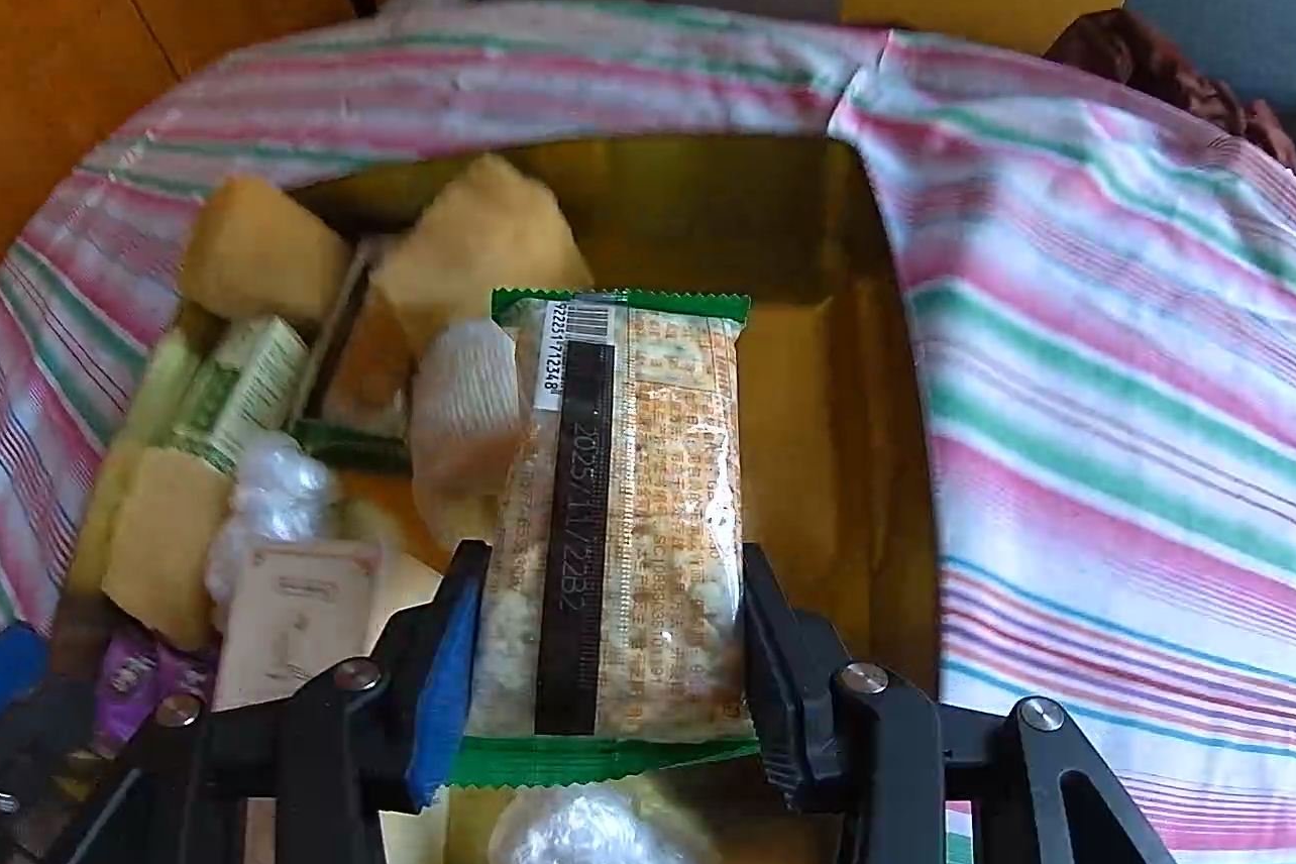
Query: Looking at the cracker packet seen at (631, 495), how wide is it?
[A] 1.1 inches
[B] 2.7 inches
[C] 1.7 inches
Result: C
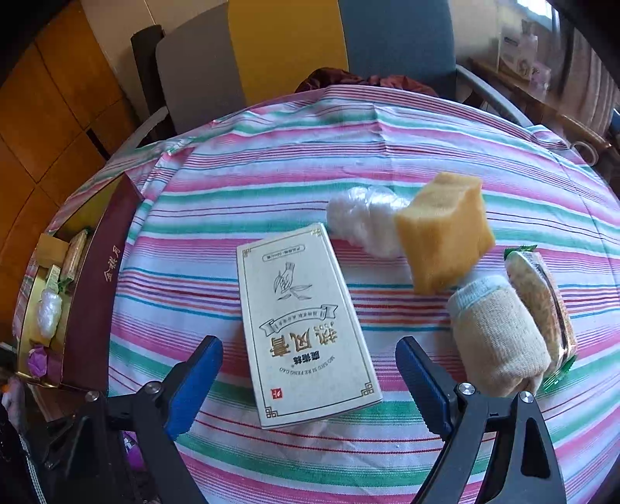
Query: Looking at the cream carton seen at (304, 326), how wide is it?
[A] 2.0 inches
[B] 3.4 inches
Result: A
